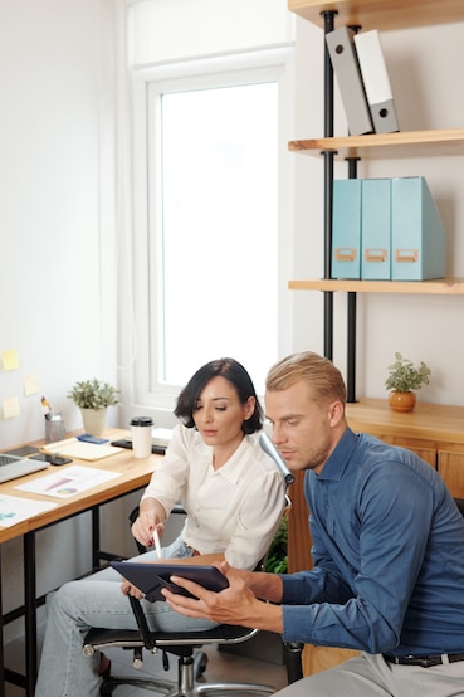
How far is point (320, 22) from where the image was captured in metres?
2.72

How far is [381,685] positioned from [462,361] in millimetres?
1310

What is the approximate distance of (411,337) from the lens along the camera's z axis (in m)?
2.92

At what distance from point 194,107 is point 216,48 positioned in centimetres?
28

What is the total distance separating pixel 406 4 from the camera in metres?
2.56

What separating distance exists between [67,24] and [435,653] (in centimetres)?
266

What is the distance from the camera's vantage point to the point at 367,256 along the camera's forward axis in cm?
267

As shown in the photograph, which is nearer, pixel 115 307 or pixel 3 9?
pixel 3 9

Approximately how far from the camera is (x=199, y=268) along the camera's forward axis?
3542 mm

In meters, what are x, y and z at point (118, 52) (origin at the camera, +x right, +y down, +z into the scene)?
(-0.48, -1.25, 3.52)

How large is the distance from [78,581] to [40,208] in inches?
57.9

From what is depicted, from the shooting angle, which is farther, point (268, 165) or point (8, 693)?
point (268, 165)

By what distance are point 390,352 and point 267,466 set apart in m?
0.85

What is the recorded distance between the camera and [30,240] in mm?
3137

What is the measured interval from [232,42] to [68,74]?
0.65m

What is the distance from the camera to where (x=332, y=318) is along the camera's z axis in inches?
112

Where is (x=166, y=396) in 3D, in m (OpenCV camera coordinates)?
(-0.28, 0.21, 3.61)

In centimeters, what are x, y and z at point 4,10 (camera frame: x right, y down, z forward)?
(-80, -119, 295)

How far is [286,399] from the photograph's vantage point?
1.80 m

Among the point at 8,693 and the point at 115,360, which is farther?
the point at 115,360

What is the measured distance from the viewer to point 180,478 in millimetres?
2466
